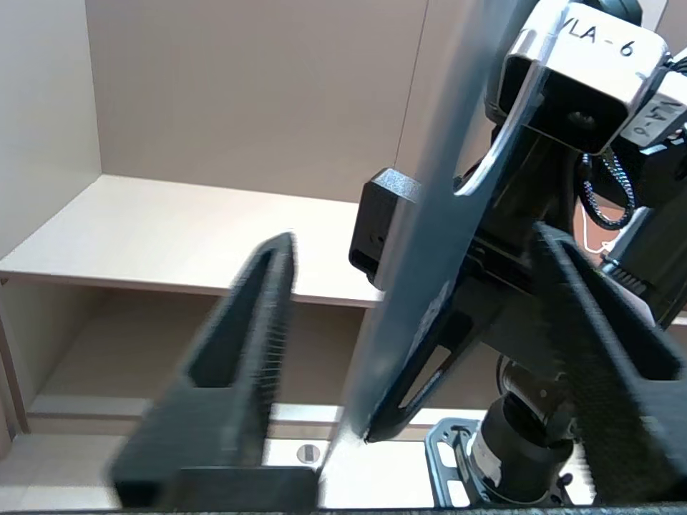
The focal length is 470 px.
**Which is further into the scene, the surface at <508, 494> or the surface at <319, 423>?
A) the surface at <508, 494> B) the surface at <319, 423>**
B) the surface at <319, 423>

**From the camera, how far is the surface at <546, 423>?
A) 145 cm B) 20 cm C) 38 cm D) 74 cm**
C) 38 cm

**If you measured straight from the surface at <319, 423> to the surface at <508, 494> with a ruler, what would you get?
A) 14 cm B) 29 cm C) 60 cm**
C) 60 cm

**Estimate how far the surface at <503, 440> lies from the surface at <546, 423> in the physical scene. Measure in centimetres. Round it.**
5 cm

